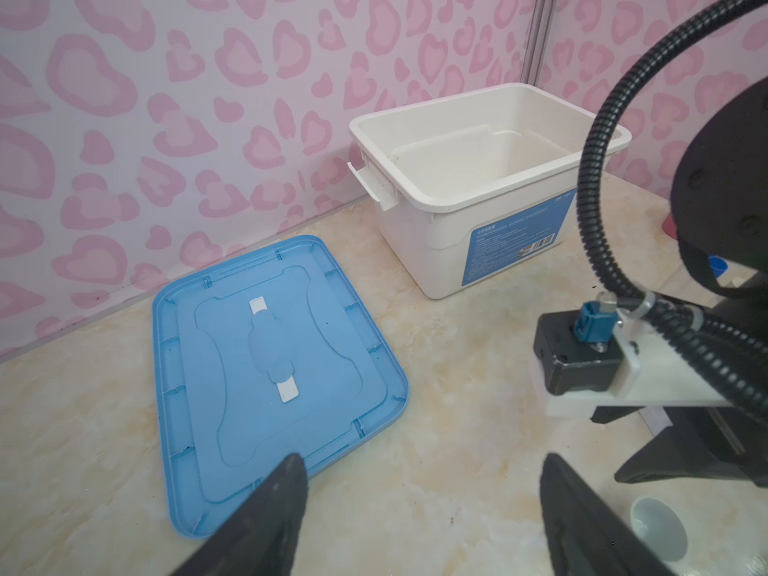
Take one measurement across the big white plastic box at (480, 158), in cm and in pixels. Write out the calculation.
True size ≈ 26.7 cm
Edge pixels: (451, 96), (526, 258)
Size in pixels = √((526 − 451)² + (258 − 96)²) = 179 px
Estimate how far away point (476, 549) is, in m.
0.285
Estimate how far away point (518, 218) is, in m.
0.416
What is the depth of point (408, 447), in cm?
34.0
